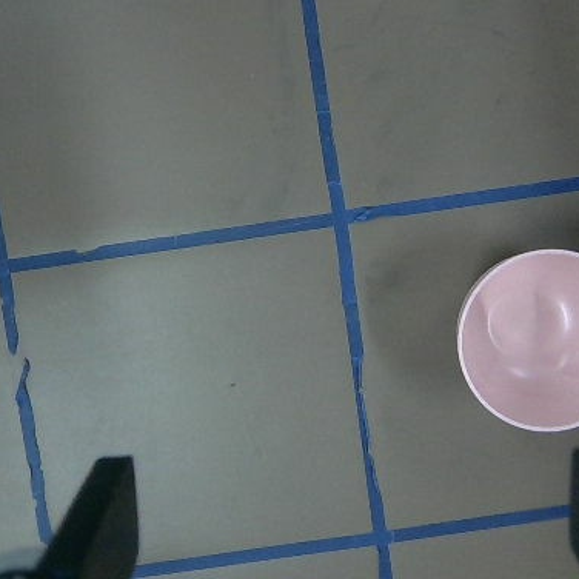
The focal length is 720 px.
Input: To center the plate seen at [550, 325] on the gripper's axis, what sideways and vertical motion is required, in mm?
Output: right by 168 and down by 61
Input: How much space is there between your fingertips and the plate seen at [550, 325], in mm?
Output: 393
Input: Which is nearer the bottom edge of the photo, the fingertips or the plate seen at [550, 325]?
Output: the fingertips
